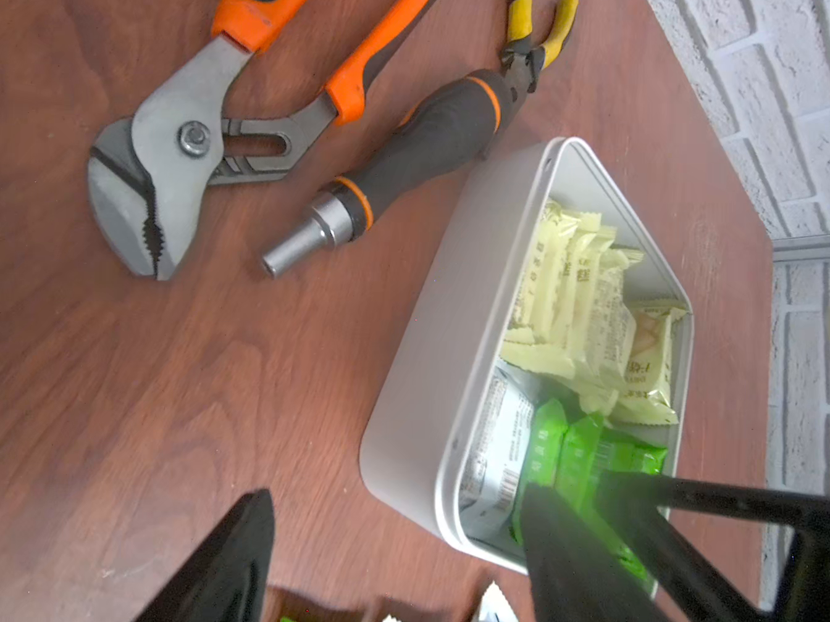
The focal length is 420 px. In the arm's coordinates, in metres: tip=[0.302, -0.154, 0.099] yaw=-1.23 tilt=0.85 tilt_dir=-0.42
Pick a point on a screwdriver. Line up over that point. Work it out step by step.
Screwdriver: pixel (426, 149)
Going straight down, the gripper lands at: (266, 421)
Gap right in the picture ≈ 0.057 m
Gap up in the picture ≈ 0.107 m
Picture right, in the arm's axes = (cos(yaw), sin(yaw)) = (cos(-1.23), sin(-1.23)) = (0.334, -0.942)
Picture up, in the arm's axes = (-sin(yaw), cos(yaw)) = (0.942, 0.334)
Move = gap right × picture right + gap up × picture up = 0.057 × (0.334, -0.942) + 0.107 × (0.942, 0.334) = (0.120, -0.018) m
New position = tip + move = (0.302, -0.154) + (0.120, -0.018) = (0.422, -0.172) m
Distance to move = √(0.120² + (-0.018)²) = 0.121 m
Already lined up (within 0.02 m)? 0.121 ≥ 0.02, so no
